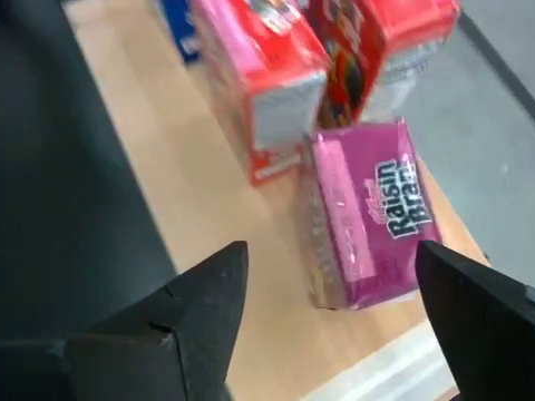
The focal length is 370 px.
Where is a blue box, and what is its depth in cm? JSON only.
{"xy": [181, 21], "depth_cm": 24.5}
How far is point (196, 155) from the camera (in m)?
0.274
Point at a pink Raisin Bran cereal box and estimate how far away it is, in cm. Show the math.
Position in the image: (371, 218)
Edges: (360, 124), (379, 302)
Size in the image = √((379 − 360)² + (302 − 124)²) = 179 px
Physical size ≈ 7.1 cm
Depth = focal length × physical size ÷ size in the image = 370 × 7.1 ÷ 179 = 14.7 cm
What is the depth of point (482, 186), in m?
1.234
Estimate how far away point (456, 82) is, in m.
1.358
